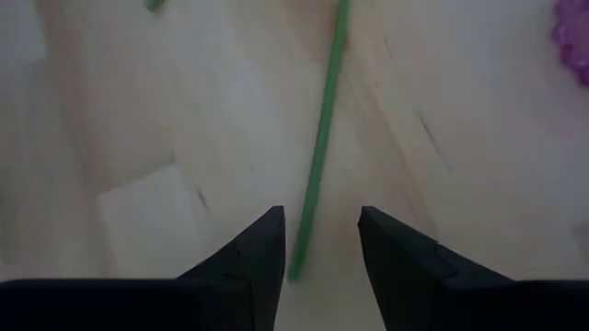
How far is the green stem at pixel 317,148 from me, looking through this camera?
Close to 4.9 inches.
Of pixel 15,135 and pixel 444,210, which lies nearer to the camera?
Pixel 444,210, I think.
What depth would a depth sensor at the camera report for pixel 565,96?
Maybe 4.7 inches.
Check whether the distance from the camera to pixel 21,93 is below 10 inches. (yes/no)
Yes
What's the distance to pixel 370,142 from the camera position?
It's about 4.9 inches away.
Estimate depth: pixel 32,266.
Depth: 5.1 inches.
